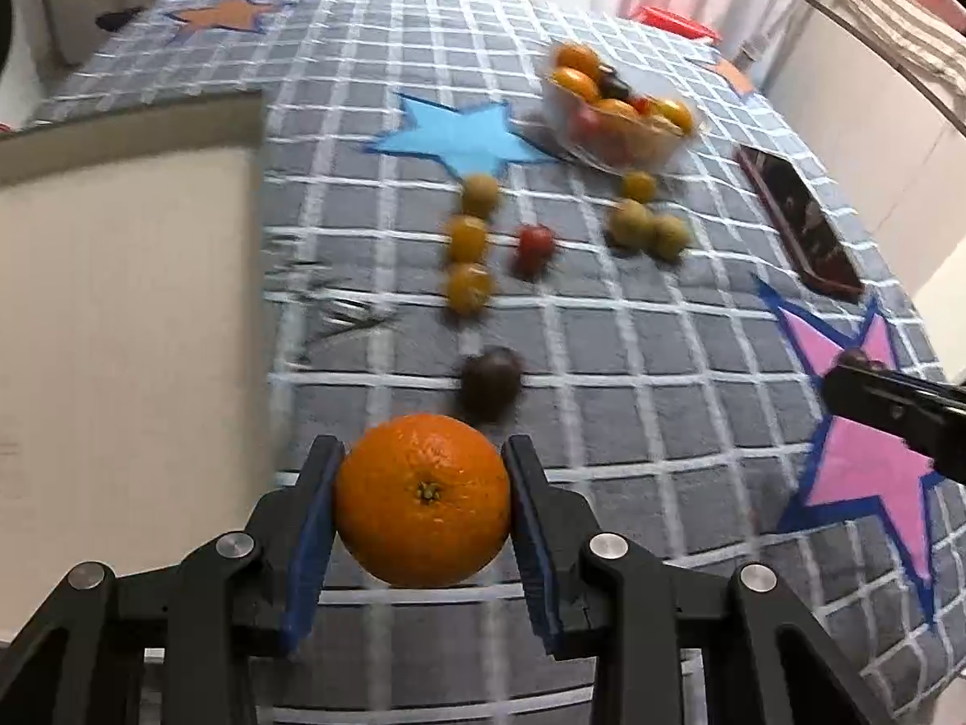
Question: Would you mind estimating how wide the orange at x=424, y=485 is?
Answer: 35 millimeters

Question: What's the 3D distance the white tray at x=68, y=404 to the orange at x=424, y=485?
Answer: 169 millimeters

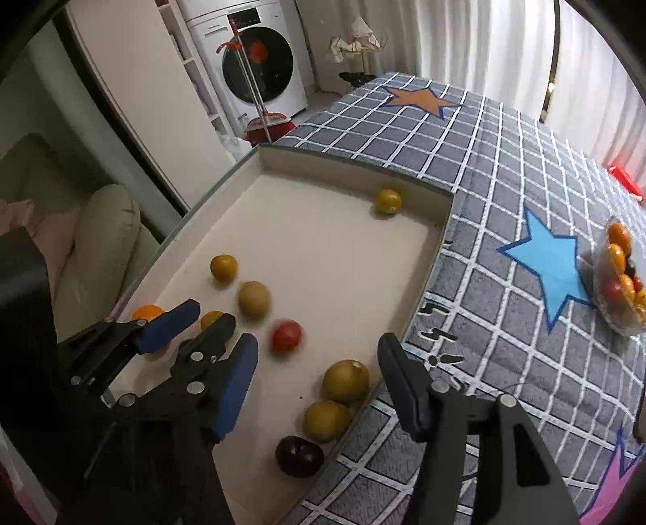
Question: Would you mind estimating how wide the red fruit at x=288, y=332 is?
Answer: 21 millimeters

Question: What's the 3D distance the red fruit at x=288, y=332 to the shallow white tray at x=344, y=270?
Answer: 64 millimeters

